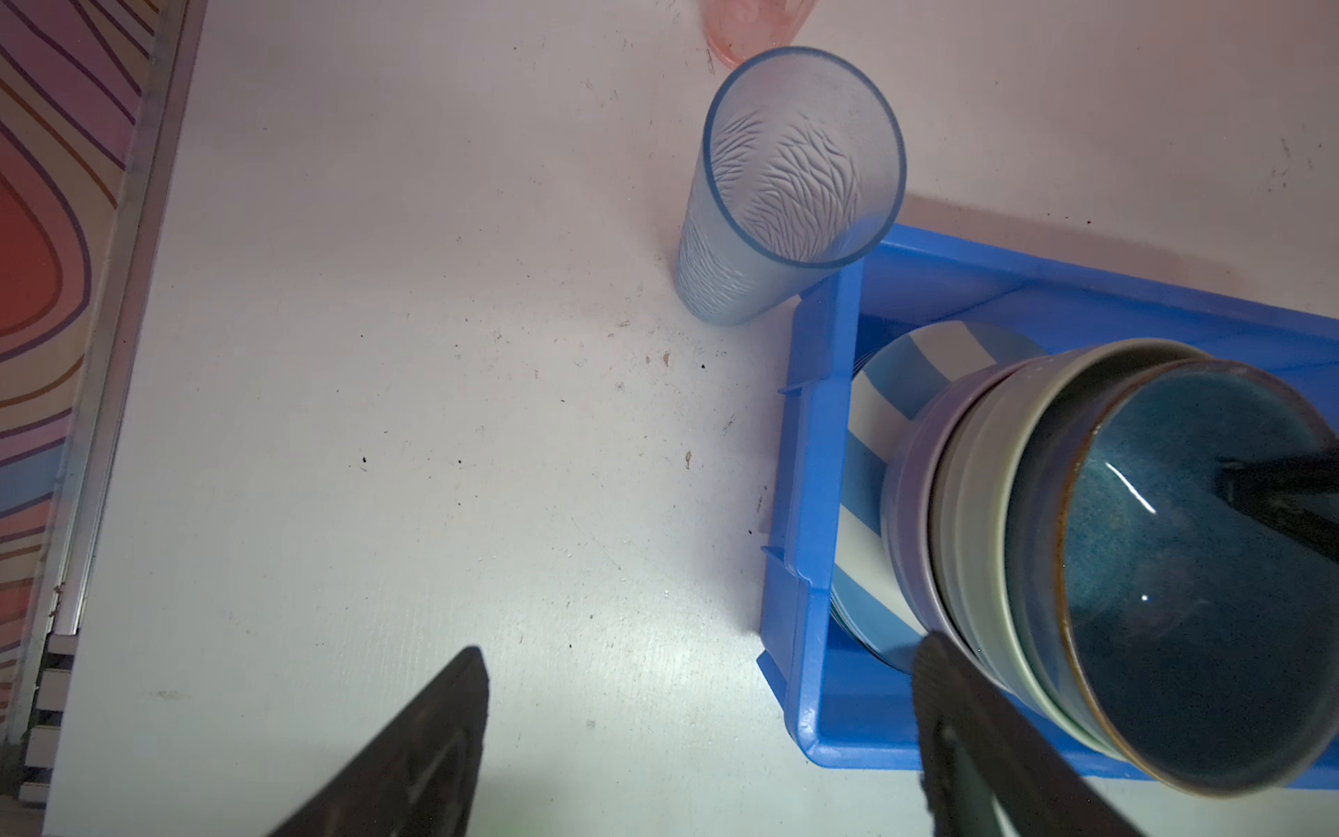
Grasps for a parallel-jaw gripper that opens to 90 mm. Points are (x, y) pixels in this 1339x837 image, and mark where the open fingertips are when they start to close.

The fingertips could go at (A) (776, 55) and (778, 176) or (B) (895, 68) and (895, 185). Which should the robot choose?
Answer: A

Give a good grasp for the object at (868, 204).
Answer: [[672, 199], [861, 271]]

